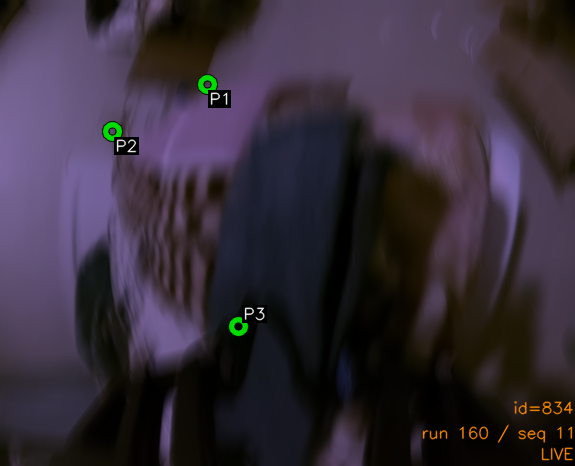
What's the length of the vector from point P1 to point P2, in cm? approximately 85 centimeters
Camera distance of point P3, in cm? approximately 9 centimeters
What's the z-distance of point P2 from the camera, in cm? approximately 138 centimeters
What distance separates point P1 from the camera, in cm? approximately 141 centimeters
